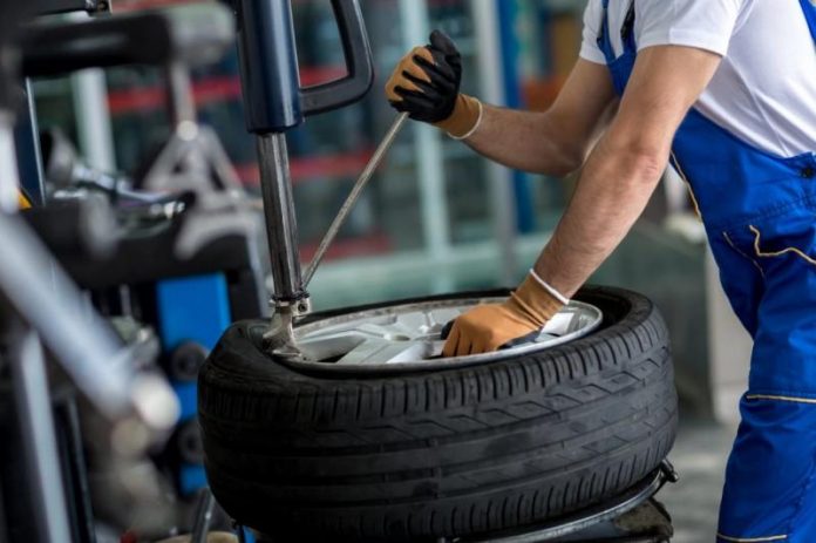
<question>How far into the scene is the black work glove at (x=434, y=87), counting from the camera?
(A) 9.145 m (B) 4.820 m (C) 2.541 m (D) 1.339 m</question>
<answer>C</answer>
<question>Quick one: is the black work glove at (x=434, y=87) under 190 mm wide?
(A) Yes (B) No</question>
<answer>A</answer>
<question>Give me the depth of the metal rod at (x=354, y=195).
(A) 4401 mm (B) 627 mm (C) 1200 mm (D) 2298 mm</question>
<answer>D</answer>
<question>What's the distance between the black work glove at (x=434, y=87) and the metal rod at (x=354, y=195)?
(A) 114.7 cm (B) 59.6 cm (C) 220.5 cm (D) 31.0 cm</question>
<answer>D</answer>
